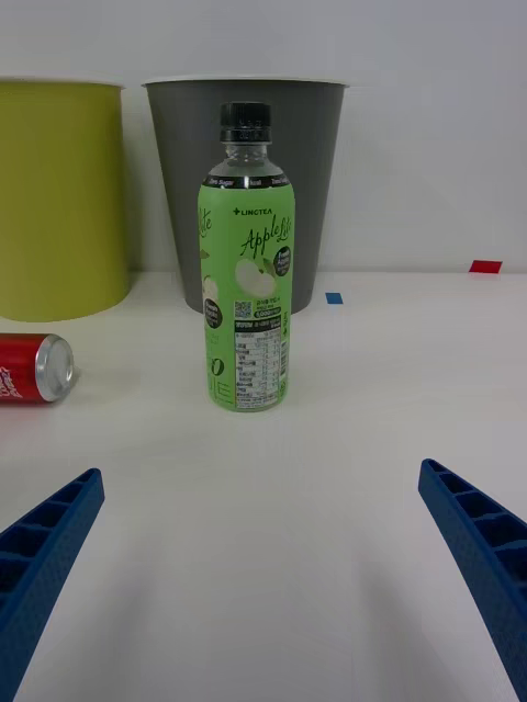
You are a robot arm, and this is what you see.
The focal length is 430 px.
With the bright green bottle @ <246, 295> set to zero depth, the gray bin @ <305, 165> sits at 128 millimeters.
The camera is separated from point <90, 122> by 401 millimeters.
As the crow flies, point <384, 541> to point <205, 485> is 109 millimeters.
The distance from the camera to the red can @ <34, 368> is 313 millimeters.
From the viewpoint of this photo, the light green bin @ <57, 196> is 412 millimeters away.
